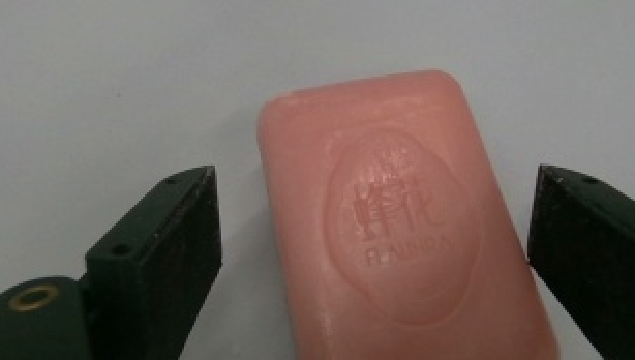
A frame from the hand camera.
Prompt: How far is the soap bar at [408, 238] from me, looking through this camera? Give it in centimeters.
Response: Close to 9.3 centimeters.

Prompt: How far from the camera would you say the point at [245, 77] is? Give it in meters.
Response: 0.141 meters.

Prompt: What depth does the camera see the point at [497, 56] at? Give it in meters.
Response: Close to 0.145 meters.

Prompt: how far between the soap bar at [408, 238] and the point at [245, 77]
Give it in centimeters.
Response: I get 7.7 centimeters.

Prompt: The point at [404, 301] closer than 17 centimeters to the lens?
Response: Yes.

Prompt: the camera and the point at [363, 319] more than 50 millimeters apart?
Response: Yes.

